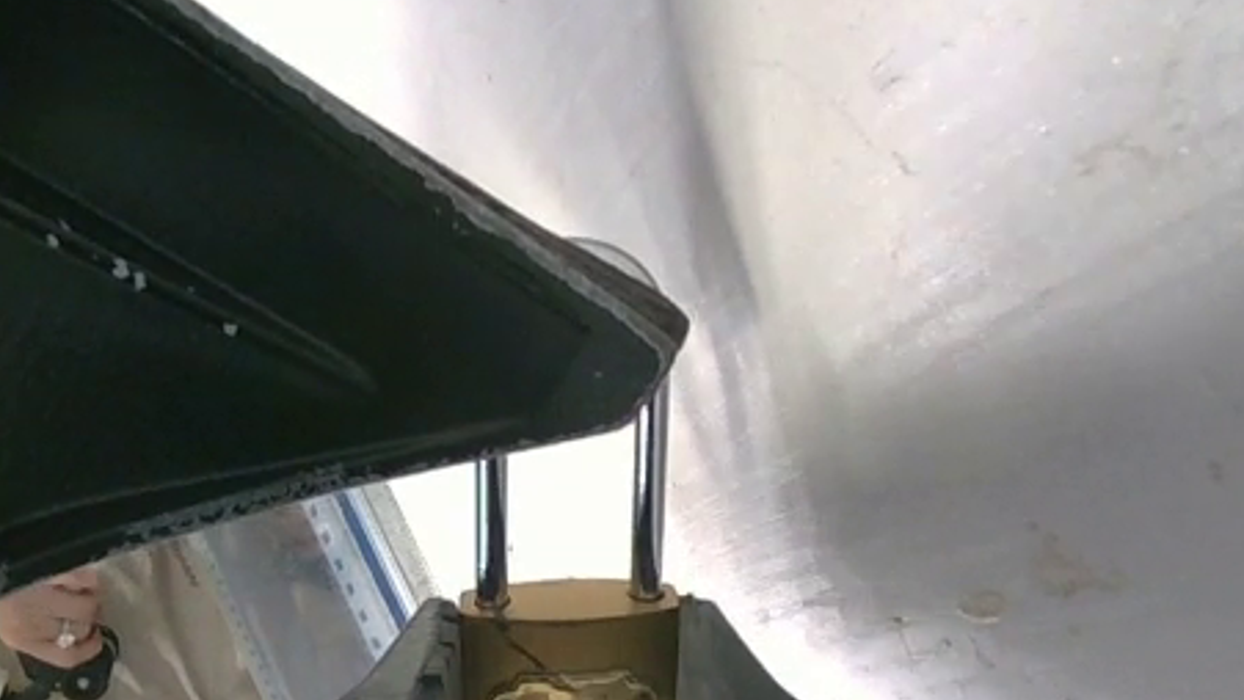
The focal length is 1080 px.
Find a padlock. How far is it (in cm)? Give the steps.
Position in the image: (566, 662)
Endpoints: (478, 585), (666, 585)
Apparent span = 666 - 478 = 188 px
Physical span ~ 2.5 cm
Depth = focal length * physical span / apparent span = 1080 * 2.5 / 188 = 14.4 cm
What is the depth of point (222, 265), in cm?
10.7
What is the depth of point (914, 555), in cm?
12.6
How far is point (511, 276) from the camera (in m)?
0.119
